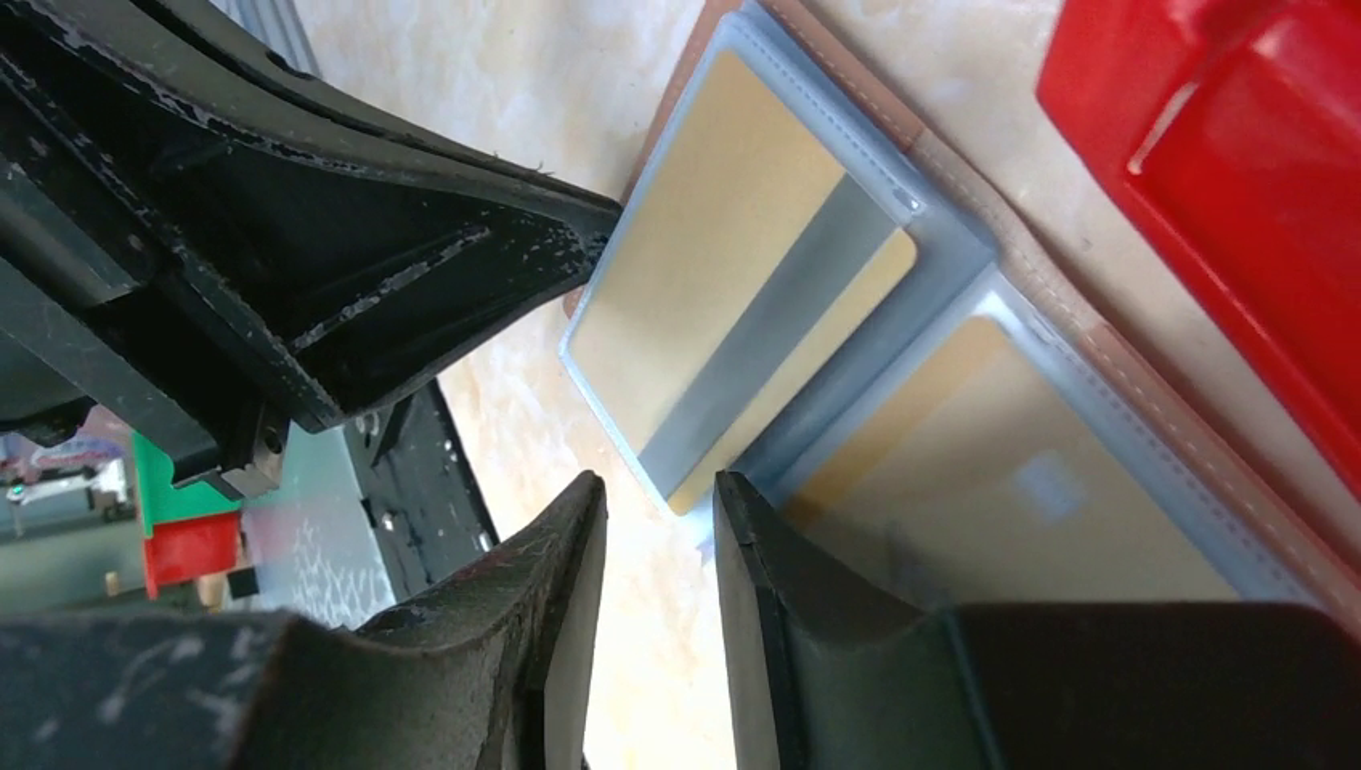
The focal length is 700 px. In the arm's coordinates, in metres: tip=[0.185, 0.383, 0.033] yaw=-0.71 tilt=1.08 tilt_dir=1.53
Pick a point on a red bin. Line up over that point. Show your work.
Red bin: at (1220, 209)
Spot straight below the gripper: (702, 477)
Gap right in the image ~ 0.097 m
Gap up in the image ~ 0.047 m
Image right, in the arm's axes = (cos(yaw), sin(yaw)) = (cos(-0.71), sin(-0.71)) = (0.758, -0.652)
Image up, in the arm's axes = (-sin(yaw), cos(yaw)) = (0.652, 0.758)
Move = gap right * image right + gap up * image up = 0.097 * (0.758, -0.652) + 0.047 * (0.652, 0.758) = (0.104, -0.028) m
New position = tip + move = (0.185, 0.383) + (0.104, -0.028) = (0.289, 0.355) m
Distance to move = sqrt(0.104**2 + (-0.028)**2) = 0.108 m
Lined up already (within 0.02 m)? 0.108 >= 0.02, so no
